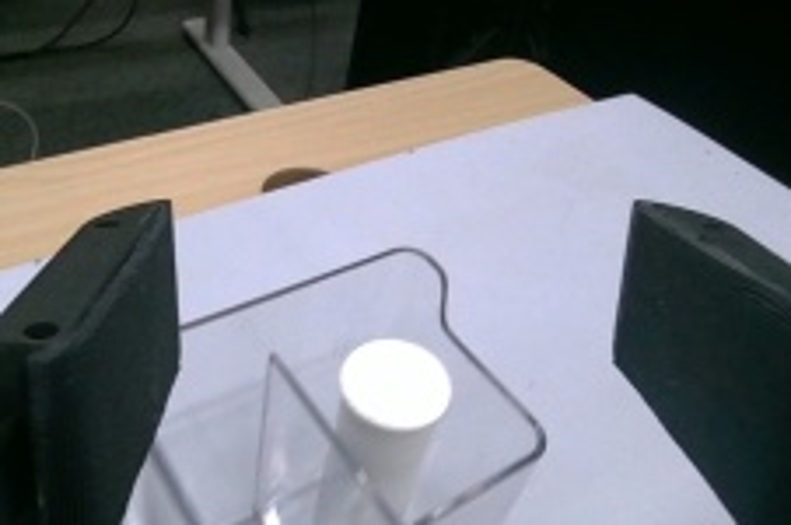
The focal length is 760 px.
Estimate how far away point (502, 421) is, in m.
0.19
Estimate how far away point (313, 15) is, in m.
1.96
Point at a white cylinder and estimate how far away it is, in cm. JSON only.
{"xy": [393, 397], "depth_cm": 18.4}
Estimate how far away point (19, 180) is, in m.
0.38
